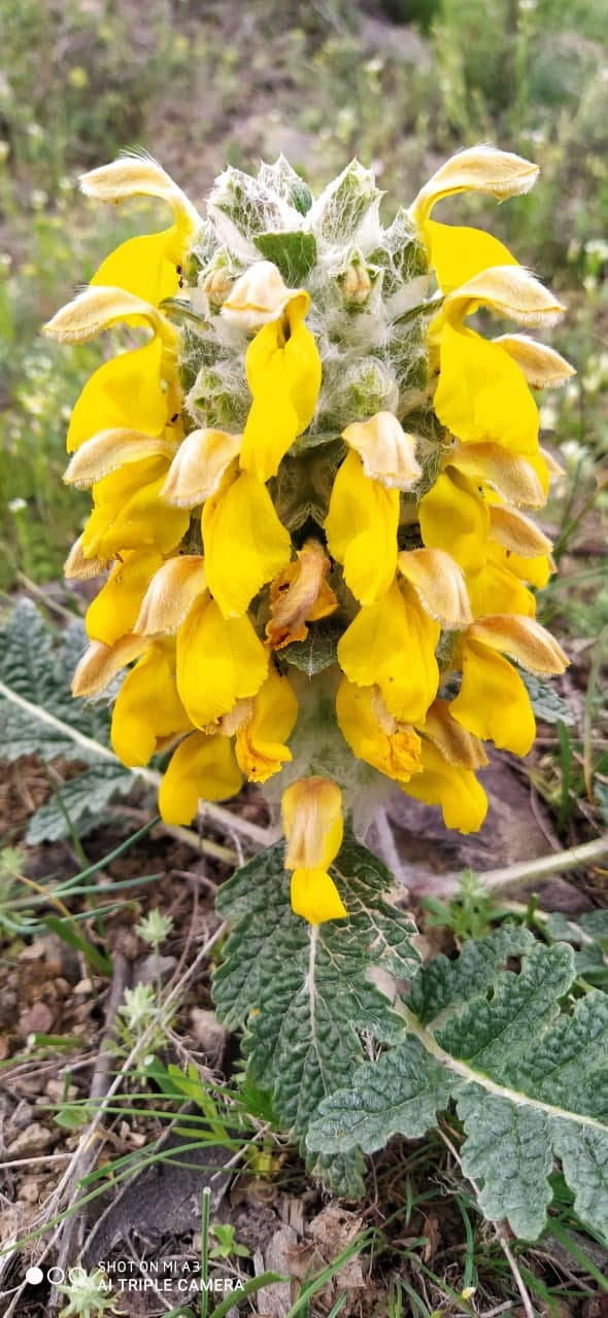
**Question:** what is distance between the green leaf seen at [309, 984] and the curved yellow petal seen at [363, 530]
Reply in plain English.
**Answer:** That's roughly 9.2 cm.

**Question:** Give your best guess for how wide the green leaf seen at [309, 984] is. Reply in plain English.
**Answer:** Around 3.8 cm, I'd say.

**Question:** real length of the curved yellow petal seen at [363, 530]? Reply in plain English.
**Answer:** Maybe 2.6 cm.

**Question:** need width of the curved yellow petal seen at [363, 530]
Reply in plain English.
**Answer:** Close to 1.2 cm.

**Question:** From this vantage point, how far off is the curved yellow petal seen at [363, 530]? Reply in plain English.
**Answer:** It's roughly 23.4 cm from the lens.

